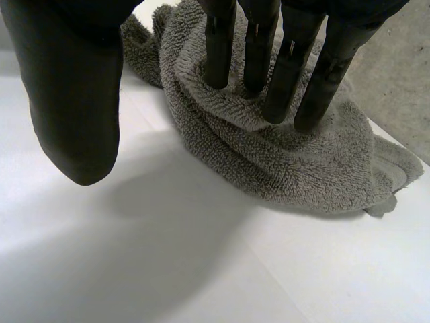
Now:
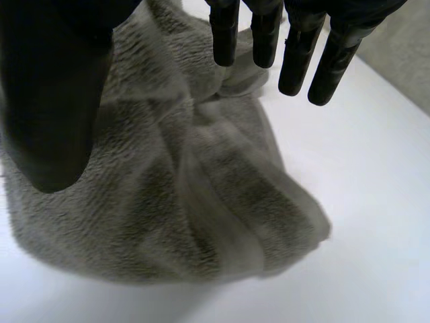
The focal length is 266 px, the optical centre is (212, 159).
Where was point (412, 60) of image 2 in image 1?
[395, 95]
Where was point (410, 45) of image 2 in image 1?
[391, 78]
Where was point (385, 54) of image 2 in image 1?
[364, 88]
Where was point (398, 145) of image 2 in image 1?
[404, 199]
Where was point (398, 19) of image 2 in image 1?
[376, 50]
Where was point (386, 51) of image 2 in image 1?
[365, 84]
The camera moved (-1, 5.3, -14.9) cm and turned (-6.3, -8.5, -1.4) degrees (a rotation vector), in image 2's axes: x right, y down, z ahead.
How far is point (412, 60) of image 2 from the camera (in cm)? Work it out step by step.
In image 1: (395, 95)
Lens distortion: small
Without the rotation = (395, 95) rotated by (6.3, 8.5, 1.4) degrees = (471, 58)
Parallax in x = 471 - 412 = 59 px
Pixels from centre = 471 - 212 = 259 px
Depth = (focal length · move right - pixels from centre · move ahead) / parallax = (266 · (-1) - 259 · (-14.9)) / 59 = (-266 - (-3859.1)) / 59 = 3593.1 / 59 = 60.9 cm
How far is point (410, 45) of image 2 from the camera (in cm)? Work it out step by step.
In image 1: (391, 78)
Lens distortion: small
Without the rotation = (391, 78) rotated by (6.3, 8.5, 1.4) degrees = (468, 38)
Parallax in x = 468 - 410 = 58 px
Pixels from centre = 468 - 212 = 256 px
Depth = (focal length · move right - pixels from centre · move ahead) / parallax = (266 · (-1) - 256 · (-14.9)) / 58 = (-266 - (-3814.4)) / 58 = 3548.4 / 58 = 61.2 cm
